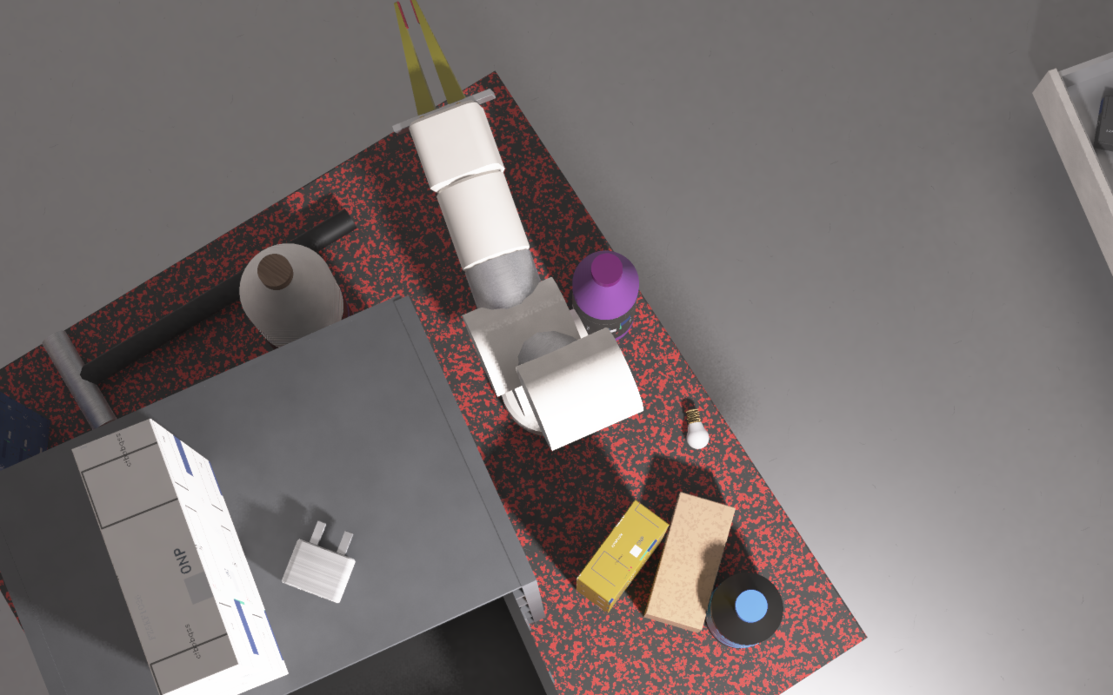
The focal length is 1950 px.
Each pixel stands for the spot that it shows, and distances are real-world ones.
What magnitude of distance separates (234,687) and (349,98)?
5.333 feet

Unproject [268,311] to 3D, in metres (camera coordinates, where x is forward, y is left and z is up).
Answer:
(1.783, 0.263, 0.033)

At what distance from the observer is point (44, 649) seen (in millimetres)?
1465

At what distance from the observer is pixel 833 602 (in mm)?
1987

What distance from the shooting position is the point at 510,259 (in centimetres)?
167.9

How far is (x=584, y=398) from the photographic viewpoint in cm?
162.0

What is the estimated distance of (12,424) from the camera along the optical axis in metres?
1.90

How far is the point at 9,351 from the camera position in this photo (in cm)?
282.6

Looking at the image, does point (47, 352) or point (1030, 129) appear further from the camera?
point (1030, 129)

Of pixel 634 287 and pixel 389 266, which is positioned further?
pixel 389 266

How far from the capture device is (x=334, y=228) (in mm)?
2039

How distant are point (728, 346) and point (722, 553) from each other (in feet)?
3.00

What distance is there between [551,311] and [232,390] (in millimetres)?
302

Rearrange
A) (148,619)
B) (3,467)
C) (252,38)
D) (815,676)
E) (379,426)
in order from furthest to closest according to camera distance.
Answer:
(252,38) → (815,676) → (3,467) → (379,426) → (148,619)

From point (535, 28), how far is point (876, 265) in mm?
617

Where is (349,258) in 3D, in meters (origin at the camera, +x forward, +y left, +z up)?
(2.059, 0.218, 0.094)

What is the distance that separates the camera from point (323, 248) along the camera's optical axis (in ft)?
6.71
